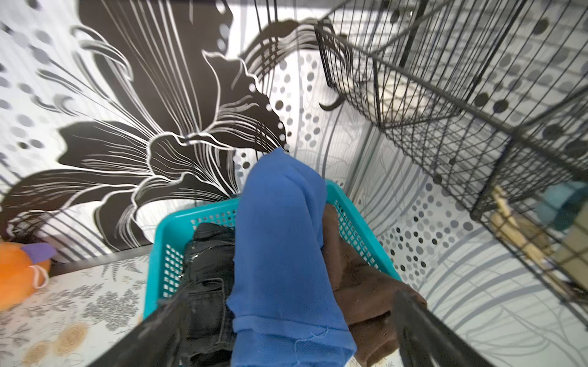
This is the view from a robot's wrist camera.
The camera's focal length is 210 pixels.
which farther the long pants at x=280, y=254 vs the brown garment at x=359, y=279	brown garment
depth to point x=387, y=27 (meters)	0.300
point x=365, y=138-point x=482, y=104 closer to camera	point x=482, y=104
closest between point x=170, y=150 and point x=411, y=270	point x=170, y=150
